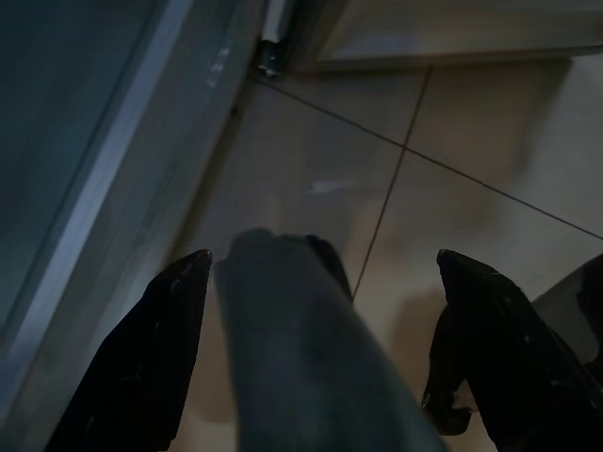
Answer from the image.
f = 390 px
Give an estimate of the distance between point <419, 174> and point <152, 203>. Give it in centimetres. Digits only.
39.1
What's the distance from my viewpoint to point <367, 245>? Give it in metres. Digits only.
0.539
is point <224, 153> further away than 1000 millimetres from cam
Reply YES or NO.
NO.
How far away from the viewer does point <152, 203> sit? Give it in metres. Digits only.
0.324
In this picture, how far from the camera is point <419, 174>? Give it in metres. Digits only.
0.566
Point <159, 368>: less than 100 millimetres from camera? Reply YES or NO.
YES.
